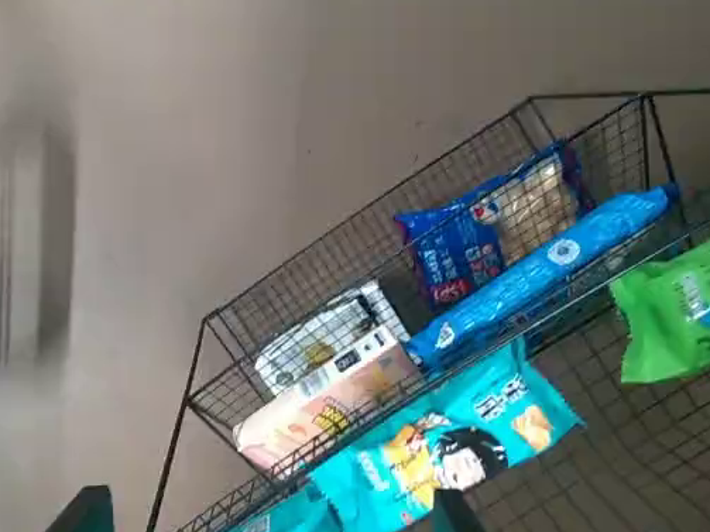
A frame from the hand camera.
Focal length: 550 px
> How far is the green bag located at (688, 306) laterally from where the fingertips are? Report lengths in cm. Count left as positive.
-16.7
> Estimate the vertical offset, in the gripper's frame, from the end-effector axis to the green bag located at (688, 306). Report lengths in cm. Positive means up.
4.4
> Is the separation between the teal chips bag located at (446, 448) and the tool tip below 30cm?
yes
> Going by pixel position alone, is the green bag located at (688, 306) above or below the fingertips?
above
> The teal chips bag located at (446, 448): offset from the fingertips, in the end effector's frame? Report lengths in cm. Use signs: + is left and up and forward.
-7.1, -2.1, 8.6
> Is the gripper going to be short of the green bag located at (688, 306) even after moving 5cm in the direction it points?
yes
